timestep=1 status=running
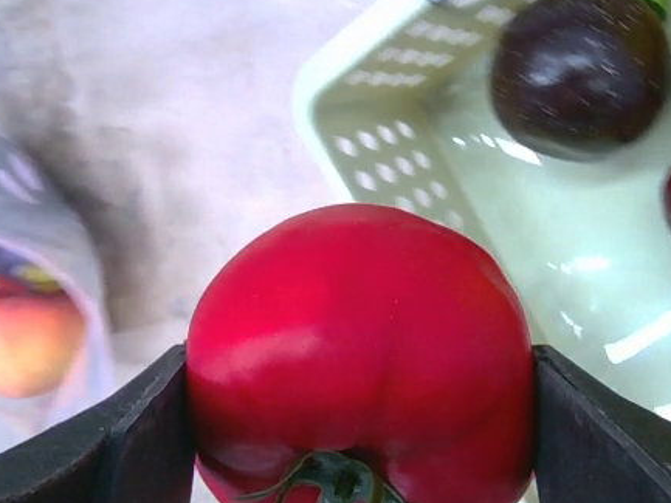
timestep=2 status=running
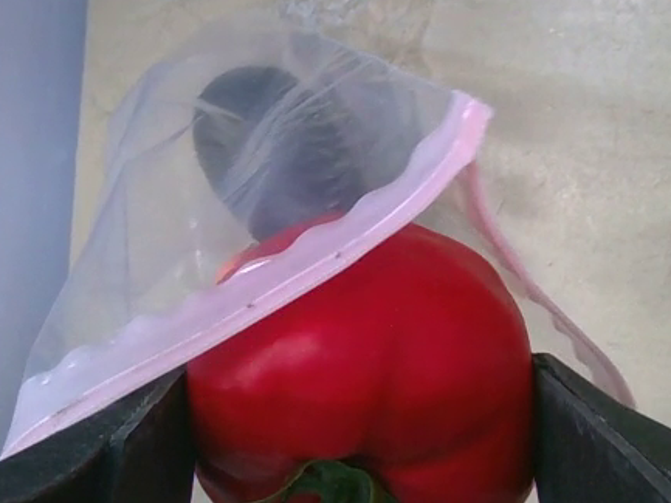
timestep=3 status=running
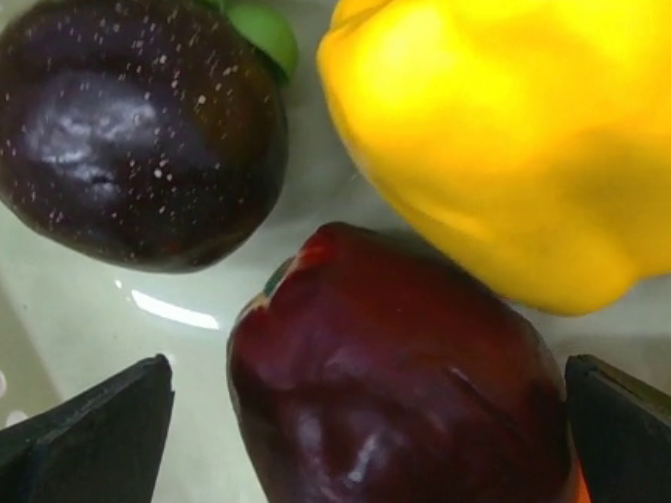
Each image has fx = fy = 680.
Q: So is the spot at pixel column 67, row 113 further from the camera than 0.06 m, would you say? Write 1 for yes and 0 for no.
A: 1
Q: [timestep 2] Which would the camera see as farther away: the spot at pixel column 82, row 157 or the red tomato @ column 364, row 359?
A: the spot at pixel column 82, row 157
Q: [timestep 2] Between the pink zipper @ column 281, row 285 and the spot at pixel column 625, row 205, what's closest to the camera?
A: the pink zipper @ column 281, row 285
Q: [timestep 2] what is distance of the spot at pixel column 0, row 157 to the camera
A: approx. 0.530 m
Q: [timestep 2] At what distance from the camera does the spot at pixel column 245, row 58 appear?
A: approx. 0.426 m
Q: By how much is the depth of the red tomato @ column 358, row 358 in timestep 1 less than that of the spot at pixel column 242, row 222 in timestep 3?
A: 0.024 m
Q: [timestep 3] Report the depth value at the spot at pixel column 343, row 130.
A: approx. 0.119 m
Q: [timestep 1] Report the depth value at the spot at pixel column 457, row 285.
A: approx. 0.128 m
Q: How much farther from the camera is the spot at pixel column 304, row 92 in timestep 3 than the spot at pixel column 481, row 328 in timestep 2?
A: 0.058 m
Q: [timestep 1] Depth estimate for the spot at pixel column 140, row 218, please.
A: approx. 0.421 m
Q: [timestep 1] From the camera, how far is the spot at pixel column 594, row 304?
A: approx. 0.286 m
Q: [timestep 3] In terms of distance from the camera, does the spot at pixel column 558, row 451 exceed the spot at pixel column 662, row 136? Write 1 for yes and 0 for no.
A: 1
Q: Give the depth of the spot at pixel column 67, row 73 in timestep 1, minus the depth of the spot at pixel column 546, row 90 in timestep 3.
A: 0.317 m
